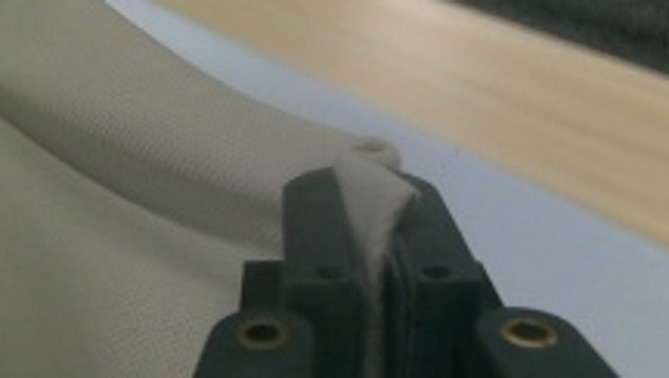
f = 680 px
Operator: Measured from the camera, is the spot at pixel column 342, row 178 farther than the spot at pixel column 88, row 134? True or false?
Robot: False
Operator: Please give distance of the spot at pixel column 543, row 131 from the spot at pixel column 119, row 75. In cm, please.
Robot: 21.6
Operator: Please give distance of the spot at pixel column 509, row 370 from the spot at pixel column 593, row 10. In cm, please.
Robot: 139.6
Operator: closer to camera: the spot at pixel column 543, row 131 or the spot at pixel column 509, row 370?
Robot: spot at pixel column 509, row 370
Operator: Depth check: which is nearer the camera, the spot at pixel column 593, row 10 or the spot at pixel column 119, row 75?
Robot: spot at pixel column 119, row 75
